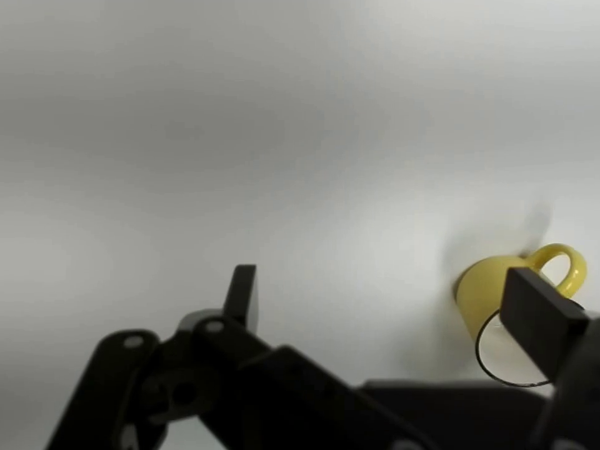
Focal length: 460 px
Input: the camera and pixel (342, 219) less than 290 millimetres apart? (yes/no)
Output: no
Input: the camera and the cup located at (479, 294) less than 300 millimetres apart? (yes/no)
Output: no
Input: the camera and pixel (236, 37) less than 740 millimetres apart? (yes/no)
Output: yes
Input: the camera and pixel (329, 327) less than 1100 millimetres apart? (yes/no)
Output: yes
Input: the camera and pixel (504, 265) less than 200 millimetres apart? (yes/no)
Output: no
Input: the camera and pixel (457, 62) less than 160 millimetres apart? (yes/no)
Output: no
